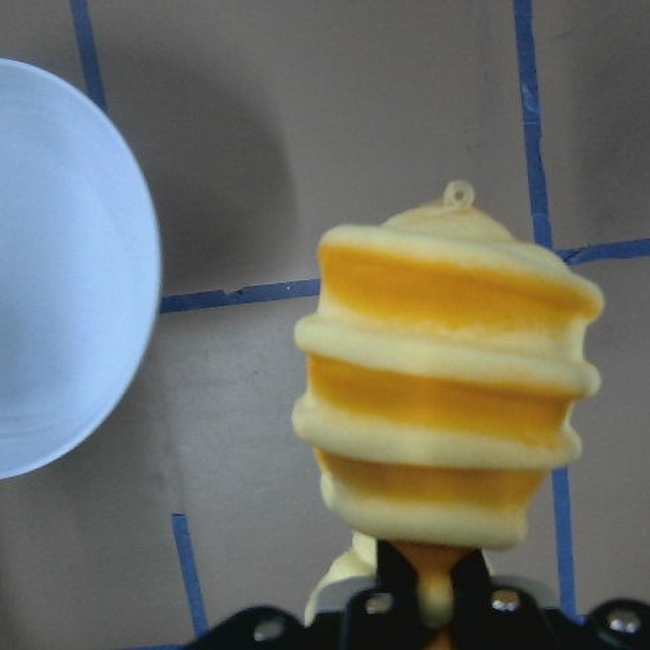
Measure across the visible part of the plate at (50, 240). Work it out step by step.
True size: about 20.2 cm
Edge pixels: (50, 73), (50, 461)
Size in the image = 461 - 73 = 388 px
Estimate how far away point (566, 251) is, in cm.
36.4
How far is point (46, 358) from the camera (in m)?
0.39
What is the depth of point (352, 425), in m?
0.12
